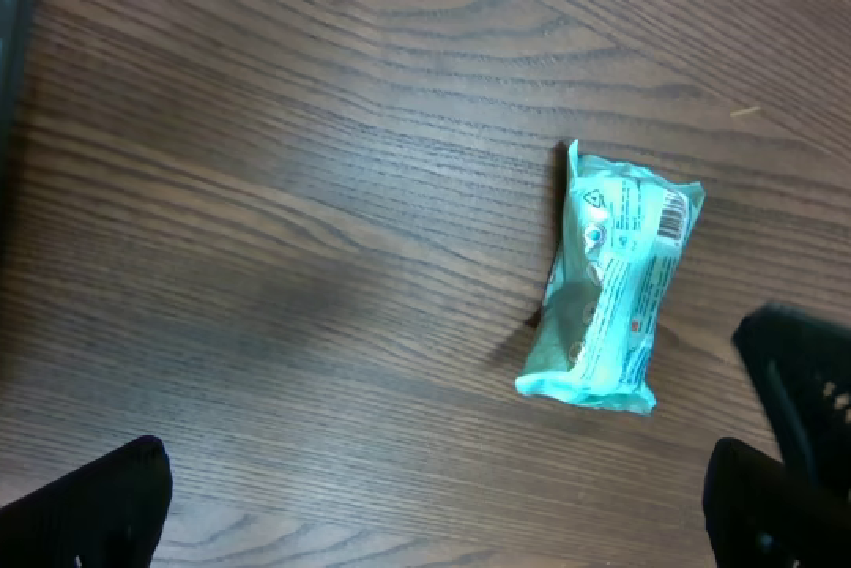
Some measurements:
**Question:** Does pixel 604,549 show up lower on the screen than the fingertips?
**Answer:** Yes

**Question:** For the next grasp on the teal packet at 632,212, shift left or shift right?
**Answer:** Right

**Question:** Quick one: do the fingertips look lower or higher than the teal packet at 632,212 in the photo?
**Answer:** Lower

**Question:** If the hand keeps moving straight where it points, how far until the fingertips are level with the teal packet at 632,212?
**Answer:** 16.1 cm

